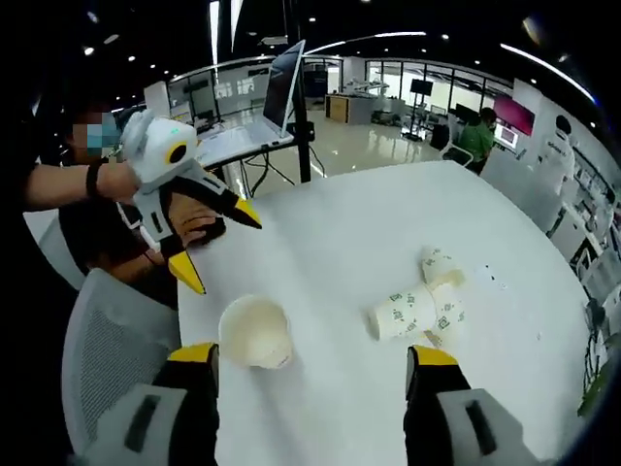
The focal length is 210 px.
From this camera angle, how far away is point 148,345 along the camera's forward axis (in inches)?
9.31

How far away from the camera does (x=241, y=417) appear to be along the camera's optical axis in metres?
0.19

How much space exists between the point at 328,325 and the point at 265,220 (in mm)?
281

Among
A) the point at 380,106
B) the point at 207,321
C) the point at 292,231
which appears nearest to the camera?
the point at 207,321

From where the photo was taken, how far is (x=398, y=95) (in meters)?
3.59

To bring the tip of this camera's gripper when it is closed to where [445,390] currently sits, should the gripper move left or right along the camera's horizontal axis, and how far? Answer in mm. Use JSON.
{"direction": "right", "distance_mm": 42}

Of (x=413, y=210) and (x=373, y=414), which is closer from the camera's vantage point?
(x=373, y=414)

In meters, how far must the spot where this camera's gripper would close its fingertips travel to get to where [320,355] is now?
0.16

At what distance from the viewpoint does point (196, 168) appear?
0.21 m

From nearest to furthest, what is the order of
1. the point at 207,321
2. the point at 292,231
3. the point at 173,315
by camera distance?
the point at 207,321
the point at 173,315
the point at 292,231

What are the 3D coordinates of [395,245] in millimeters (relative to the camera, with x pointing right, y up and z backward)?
(173, 9, -396)

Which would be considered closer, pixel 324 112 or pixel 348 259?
pixel 348 259

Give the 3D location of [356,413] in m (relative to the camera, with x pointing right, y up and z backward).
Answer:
(0.058, -0.209, -0.195)

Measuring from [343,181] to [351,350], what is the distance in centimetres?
47.6

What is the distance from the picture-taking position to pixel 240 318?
198 mm

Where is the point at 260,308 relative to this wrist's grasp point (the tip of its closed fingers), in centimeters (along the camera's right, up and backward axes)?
(-6.6, -0.7, -8.0)

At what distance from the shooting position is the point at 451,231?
424mm

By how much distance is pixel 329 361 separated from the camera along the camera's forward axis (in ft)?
0.82

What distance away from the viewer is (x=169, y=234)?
0.17 m

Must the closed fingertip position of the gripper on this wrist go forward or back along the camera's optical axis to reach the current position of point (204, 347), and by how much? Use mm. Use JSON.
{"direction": "back", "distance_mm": 39}

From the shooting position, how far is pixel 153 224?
6.43 inches

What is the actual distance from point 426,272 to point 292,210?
12.95 inches

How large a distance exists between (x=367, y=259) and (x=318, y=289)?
0.11m

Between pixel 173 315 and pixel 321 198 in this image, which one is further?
pixel 321 198

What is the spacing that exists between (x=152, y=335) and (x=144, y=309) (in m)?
0.05

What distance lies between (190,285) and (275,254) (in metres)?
0.22

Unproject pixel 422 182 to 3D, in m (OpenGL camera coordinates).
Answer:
(0.379, 0.231, -0.597)
